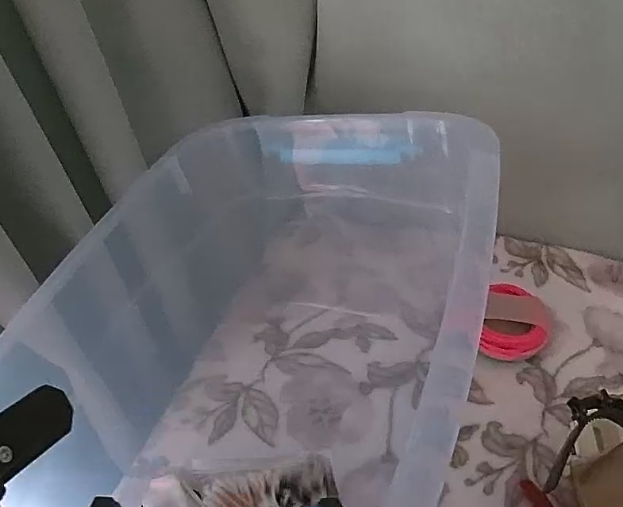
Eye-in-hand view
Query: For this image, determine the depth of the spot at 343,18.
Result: Depth: 32.1 centimetres.
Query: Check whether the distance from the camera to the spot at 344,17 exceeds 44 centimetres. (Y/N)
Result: N
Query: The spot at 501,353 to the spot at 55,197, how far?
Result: 32.3 centimetres
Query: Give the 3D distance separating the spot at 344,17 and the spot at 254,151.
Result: About 12.0 centimetres.
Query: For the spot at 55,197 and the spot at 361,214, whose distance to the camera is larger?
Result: The spot at 361,214 is further away.
